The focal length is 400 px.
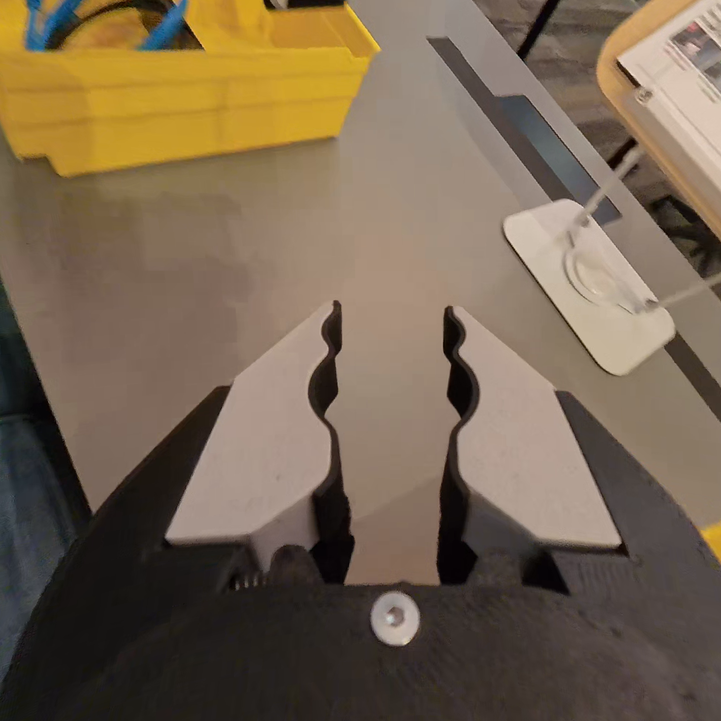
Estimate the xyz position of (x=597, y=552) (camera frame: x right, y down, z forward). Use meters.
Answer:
(0.037, 0.030, 0.059)

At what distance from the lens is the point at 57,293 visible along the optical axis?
0.30 m

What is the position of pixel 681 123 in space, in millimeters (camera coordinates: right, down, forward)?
(277, -202, 309)

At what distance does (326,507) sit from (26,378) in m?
0.35

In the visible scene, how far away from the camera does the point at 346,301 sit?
365 mm

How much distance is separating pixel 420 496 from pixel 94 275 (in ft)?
0.98

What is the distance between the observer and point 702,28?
0.31 meters

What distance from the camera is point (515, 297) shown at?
0.42 meters

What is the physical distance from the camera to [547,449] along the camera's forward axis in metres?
0.07

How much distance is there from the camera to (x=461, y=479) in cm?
7.1

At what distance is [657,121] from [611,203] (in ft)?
0.91

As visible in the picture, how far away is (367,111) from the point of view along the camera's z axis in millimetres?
477

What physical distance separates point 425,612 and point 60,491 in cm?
31.9

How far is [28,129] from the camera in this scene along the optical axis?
0.943 ft

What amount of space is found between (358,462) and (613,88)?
1.334ft

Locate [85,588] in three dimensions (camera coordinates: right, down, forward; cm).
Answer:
(-3.8, 3.2, 6.1)

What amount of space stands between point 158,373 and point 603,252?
0.53 meters

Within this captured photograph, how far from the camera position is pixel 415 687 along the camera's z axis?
45mm
